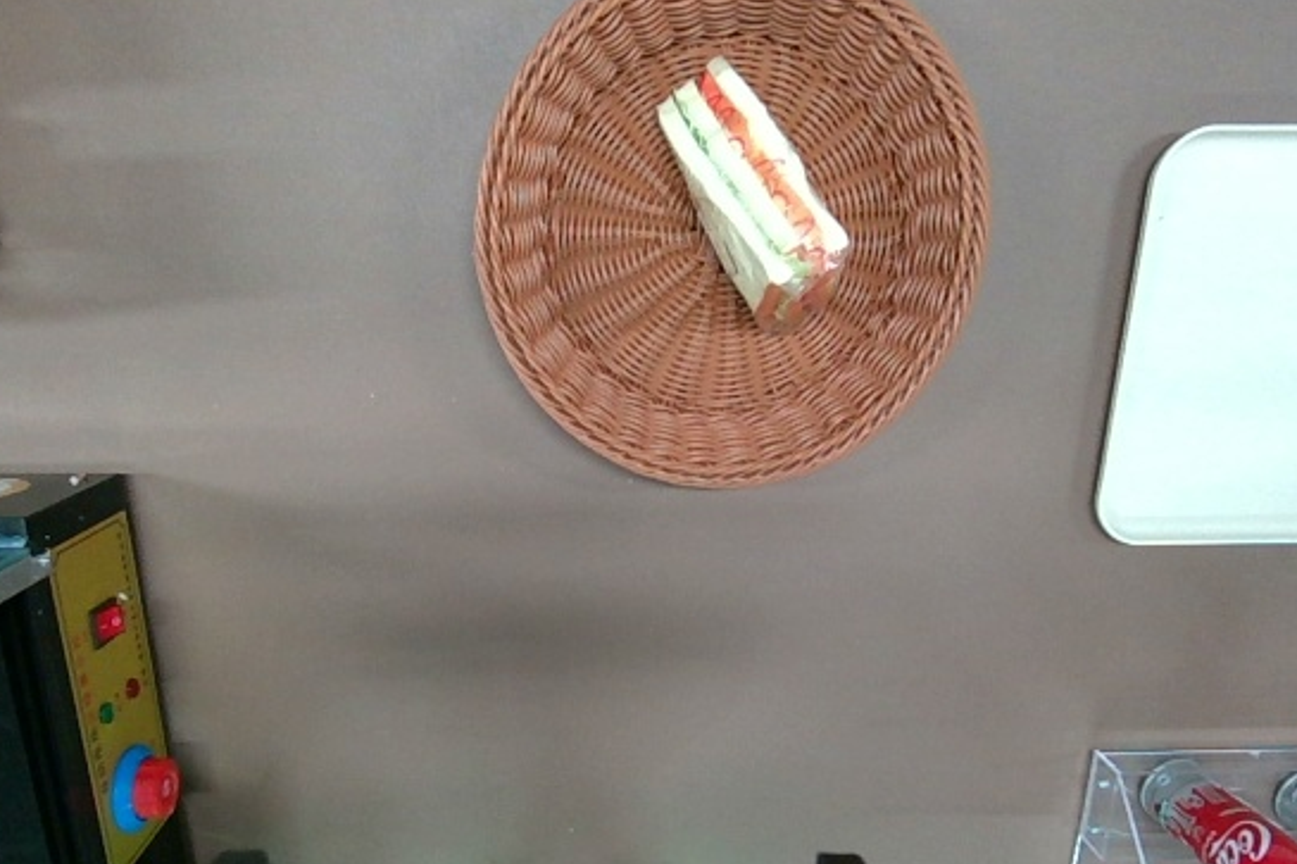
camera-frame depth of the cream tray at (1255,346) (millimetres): 607
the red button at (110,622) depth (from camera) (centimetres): 59
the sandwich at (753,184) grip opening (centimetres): 6
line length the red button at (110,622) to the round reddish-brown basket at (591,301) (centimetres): 37
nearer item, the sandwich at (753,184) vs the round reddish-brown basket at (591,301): sandwich
